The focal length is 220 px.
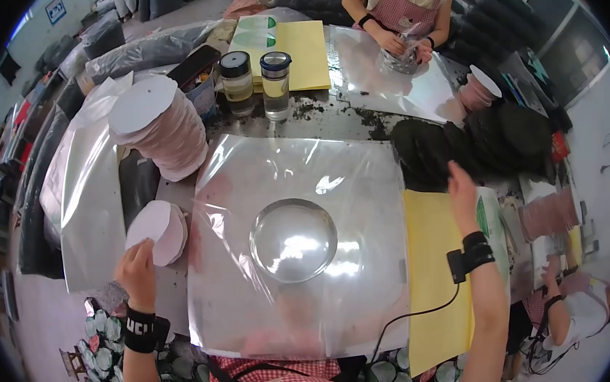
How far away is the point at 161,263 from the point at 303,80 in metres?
0.65

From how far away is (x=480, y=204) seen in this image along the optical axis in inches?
18.93

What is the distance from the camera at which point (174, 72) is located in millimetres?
554

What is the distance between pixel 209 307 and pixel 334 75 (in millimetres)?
764

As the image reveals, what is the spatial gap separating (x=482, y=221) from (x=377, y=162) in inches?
13.81

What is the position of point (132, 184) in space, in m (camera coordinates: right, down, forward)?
(-0.479, -0.023, 0.480)

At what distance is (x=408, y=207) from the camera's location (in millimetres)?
516

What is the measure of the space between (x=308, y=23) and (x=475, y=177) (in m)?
0.91

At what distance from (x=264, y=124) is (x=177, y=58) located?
569mm

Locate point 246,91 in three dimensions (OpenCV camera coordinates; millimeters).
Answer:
(-148, -251, 509)

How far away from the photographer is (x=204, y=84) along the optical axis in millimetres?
486

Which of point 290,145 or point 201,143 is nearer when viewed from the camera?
point 201,143

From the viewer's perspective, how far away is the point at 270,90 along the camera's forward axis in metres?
0.49

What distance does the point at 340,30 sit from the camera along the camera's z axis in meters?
0.81

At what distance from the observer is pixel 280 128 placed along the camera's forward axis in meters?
0.59

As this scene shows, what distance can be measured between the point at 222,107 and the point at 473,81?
91.1 centimetres

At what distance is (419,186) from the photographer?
0.54m

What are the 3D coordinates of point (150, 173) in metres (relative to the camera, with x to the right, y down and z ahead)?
(-0.433, -0.055, 0.511)

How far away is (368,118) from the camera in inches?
24.76
